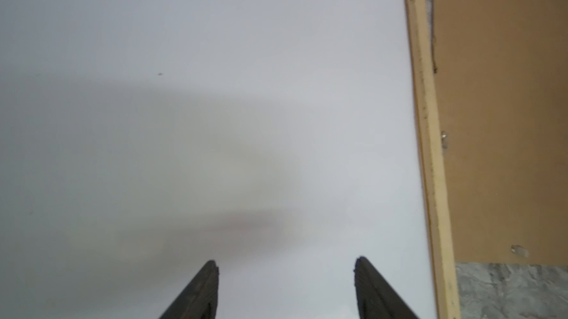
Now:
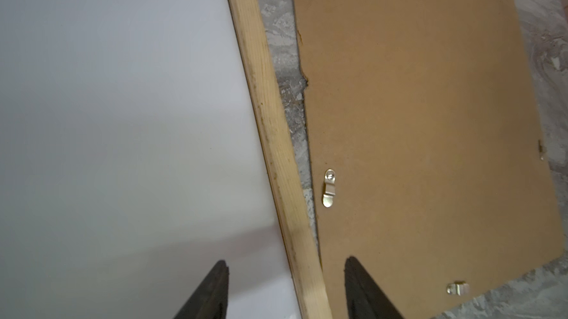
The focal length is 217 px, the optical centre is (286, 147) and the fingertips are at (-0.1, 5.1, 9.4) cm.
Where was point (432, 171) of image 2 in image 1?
[508, 159]
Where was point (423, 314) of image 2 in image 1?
[492, 258]
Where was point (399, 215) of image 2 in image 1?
[484, 179]
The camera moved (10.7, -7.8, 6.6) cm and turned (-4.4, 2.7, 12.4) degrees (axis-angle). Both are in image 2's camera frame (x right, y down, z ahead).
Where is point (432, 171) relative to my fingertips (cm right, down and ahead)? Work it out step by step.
In image 1: (508, 159)
Lens distortion: small
With the camera's turn undone = (508, 159) rotated by (4.4, -2.7, -12.4) degrees = (485, 97)
Disparity in y = 97 − 171 = -74 px
Pixels from centre = 97 − 147 = -50 px
Depth = (focal length × move down − pixels from centre × move ahead) / disparity = (217 × (-7.8) − (-50) × 6.6) / (-74) = (-1692.6 − (-330)) / (-74) = -1362.6 / (-74) = 18.4 cm
Right of the camera ≈ 12.5 cm
Down from the camera ≈ 1.9 cm
Offset = (right, down, depth) − fingertips = (12.5, 1.9, 18.4) − (-0.1, 5.1, 9.4) = (12.6, -3.2, 9.0) cm
Would closing now pinch that exact spot? no
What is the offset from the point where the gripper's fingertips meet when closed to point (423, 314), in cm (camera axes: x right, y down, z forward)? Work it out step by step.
In image 1: (492, 258)
Lens distortion: small
With the camera's turn undone = (492, 258) rotated by (4.4, -2.7, -12.4) degrees = (484, 192)
Disparity in y = 192 − 314 = -122 px
Pixels from centre = 192 − 147 = 45 px
Depth = (focal length × move down − pixels from centre × move ahead) / disparity = (217 × (-7.8) − 45 × 6.6) / (-122) = (-1692.6 − 297) / (-122) = -1989.6 / (-122) = 16.3 cm
Right of the camera ≈ 10.4 cm
Down from the camera ≈ 11.8 cm
Offset = (right, down, depth) − fingertips = (10.4, 11.8, 16.3) − (-0.1, 5.1, 9.4) = (10.5, 6.7, 6.9) cm
Would closing now pinch that exact spot? no
